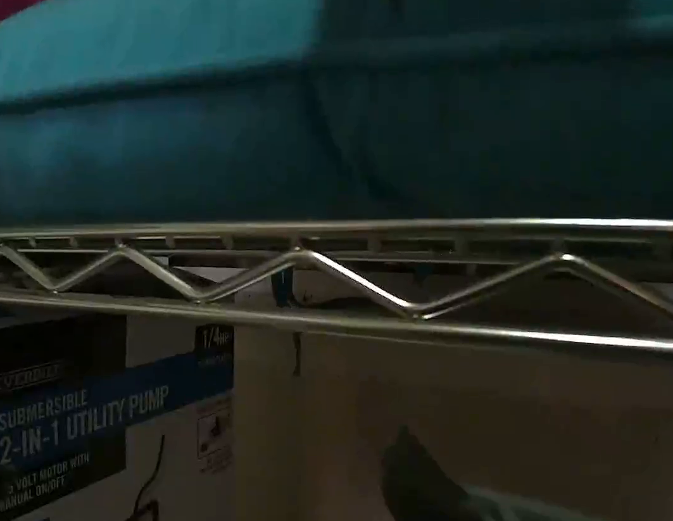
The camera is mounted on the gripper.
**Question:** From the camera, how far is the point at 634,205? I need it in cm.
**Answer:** Approximately 13.1 centimeters.

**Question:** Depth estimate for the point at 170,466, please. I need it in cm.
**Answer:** Roughly 42.0 centimeters.

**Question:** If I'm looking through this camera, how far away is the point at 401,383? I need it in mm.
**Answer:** That's 658 millimeters.

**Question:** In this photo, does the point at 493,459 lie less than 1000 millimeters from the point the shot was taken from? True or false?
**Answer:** true

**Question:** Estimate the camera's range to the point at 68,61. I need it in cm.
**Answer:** It's roughly 17.0 centimeters from the lens.

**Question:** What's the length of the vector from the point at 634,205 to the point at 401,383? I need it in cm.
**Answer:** Roughly 54.5 centimeters.

